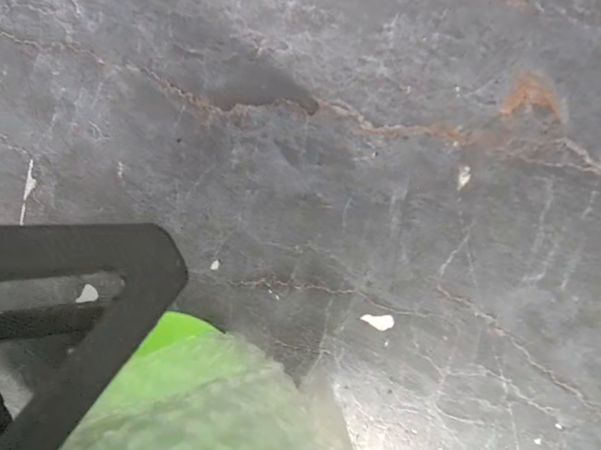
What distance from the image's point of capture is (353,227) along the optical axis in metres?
0.194

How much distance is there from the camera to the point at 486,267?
190mm

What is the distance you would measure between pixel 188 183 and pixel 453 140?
0.094 metres

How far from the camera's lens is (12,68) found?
0.206 meters

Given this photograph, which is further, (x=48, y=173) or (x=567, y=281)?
(x=48, y=173)

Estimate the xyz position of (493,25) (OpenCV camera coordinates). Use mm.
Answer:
(60, -57, 184)

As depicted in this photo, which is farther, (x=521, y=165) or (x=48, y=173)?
(x=48, y=173)

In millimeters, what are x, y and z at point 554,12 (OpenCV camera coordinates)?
(77, -59, 182)

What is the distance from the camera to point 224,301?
20.2cm

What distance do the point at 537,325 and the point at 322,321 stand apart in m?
0.075

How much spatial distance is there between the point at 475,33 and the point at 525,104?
0.027m

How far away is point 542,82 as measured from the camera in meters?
0.184

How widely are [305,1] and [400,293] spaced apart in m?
0.098

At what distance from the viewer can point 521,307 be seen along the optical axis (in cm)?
18.9

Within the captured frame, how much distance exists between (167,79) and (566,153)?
138 millimetres

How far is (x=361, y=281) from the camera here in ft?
0.640

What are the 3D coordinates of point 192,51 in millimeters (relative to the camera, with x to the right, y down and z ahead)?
(-39, -56, 197)

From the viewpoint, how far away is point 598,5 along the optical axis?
18.1cm

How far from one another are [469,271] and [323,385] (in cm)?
6.6

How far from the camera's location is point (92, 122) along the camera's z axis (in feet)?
0.667
